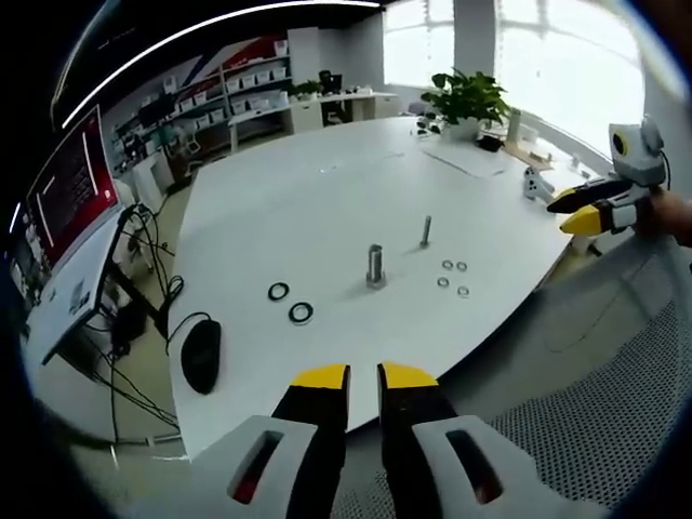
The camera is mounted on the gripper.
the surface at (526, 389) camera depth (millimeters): 198
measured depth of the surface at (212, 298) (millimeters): 328
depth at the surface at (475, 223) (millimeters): 435
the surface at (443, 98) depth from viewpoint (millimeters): 766
